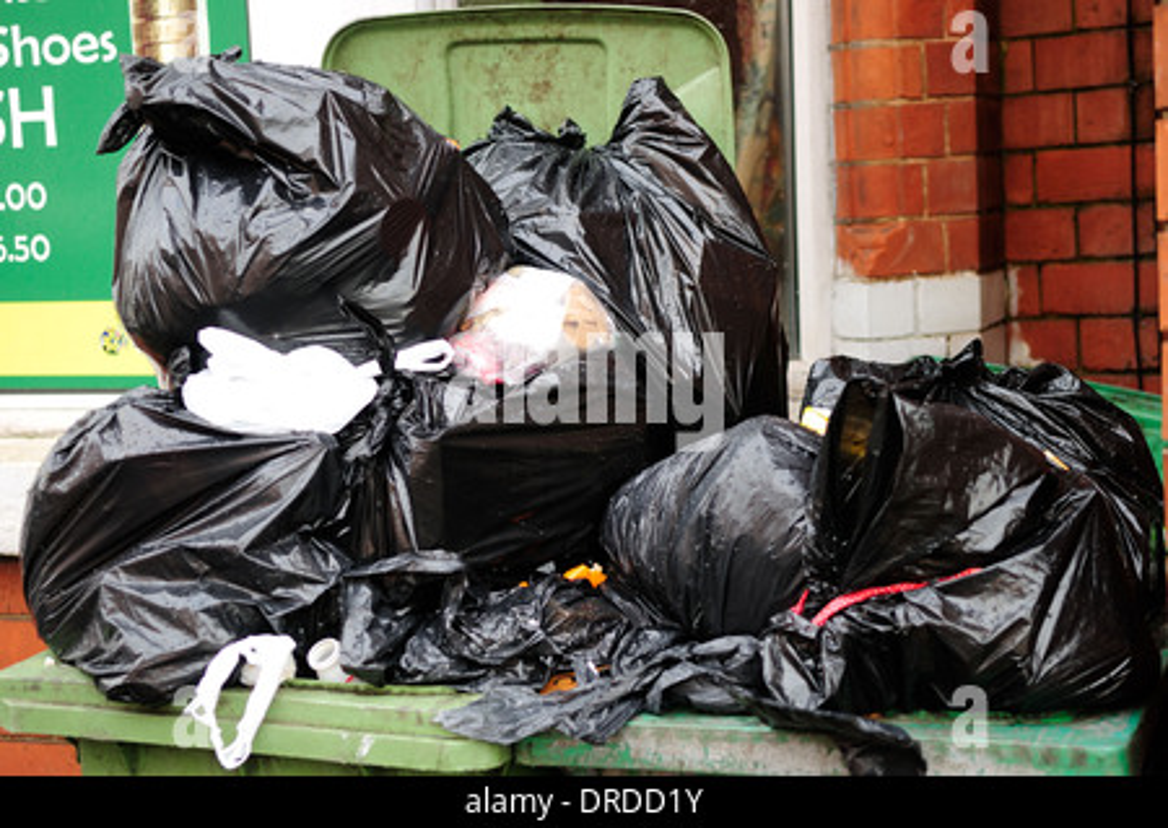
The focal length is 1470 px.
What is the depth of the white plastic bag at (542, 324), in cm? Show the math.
Endpoints: (453, 365), (598, 299)
True size ≈ 26.7 cm
Size in pixels = sqrt((598 - 453)^2 + (365 - 299)^2) = 159 px
Depth = focal length * true size / size in pixels = 1470 * 26.7 / 159 = 246.8 cm
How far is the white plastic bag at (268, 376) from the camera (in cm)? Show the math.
Endpoints: (188, 376), (366, 407)
True size ≈ 28.9 cm
Size in pixels = sqrt((366 - 188)^2 + (407 - 376)^2) = 181 px
Depth = focal length * true size / size in pixels = 1470 * 28.9 / 181 = 234.7 cm
